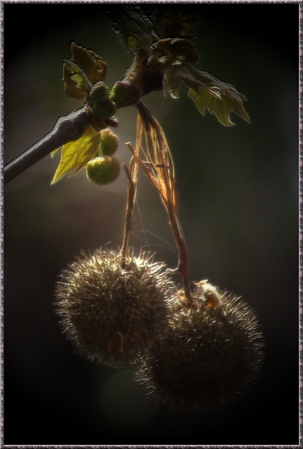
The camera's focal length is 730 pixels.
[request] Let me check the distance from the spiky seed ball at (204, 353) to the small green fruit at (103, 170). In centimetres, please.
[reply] 4.9 centimetres.
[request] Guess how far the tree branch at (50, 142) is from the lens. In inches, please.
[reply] 6.1 inches.
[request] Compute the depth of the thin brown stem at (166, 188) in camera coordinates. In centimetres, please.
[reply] 17.5 centimetres.
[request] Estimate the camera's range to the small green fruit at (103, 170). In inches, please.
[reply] 6.8 inches.
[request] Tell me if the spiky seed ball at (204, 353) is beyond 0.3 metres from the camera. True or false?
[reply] False.
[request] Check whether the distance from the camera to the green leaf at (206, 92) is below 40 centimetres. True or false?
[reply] True.
